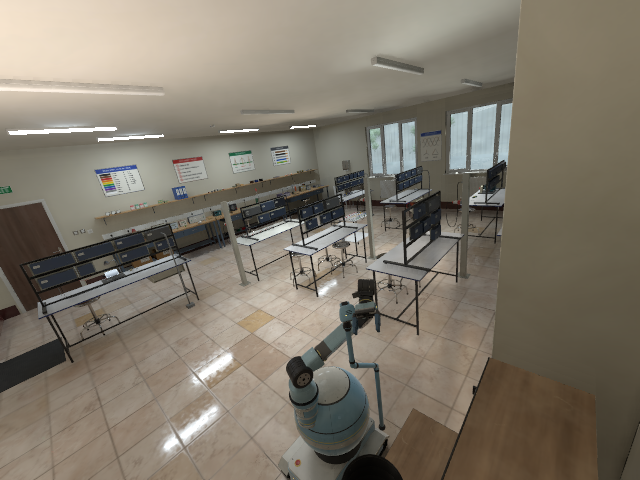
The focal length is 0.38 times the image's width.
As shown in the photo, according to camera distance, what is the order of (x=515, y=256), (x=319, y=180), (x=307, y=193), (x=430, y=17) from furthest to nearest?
1. (x=319, y=180)
2. (x=307, y=193)
3. (x=430, y=17)
4. (x=515, y=256)

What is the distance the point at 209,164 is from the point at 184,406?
658.8cm

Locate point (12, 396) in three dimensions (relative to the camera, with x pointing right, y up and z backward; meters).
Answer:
(-3.670, -1.868, -3.154)

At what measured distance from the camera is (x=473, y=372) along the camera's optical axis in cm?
256.1

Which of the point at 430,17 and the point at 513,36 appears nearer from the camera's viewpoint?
the point at 430,17

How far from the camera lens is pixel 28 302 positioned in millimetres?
5360

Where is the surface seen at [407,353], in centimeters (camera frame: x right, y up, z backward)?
(96.1, -124.7, -290.3)

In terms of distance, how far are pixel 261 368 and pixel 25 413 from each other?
258.5cm

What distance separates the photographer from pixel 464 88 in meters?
5.92

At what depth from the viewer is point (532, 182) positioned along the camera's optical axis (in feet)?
3.63

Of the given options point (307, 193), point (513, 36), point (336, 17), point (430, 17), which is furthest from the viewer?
point (307, 193)

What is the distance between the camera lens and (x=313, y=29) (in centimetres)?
190.0

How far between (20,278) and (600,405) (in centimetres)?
827.0

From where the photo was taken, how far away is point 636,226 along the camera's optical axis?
3.119 ft

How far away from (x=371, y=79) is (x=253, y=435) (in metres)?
4.39

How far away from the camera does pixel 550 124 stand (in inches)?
39.84

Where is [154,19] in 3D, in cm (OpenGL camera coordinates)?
(-92.7, 123.5, -148.0)

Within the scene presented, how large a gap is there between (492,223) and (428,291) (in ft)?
11.72

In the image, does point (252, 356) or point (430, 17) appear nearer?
point (430, 17)

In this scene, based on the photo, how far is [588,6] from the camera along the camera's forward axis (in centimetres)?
86.1

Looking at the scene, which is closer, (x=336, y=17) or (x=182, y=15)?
(x=182, y=15)

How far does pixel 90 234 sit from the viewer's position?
593.3cm

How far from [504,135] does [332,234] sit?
6877 millimetres
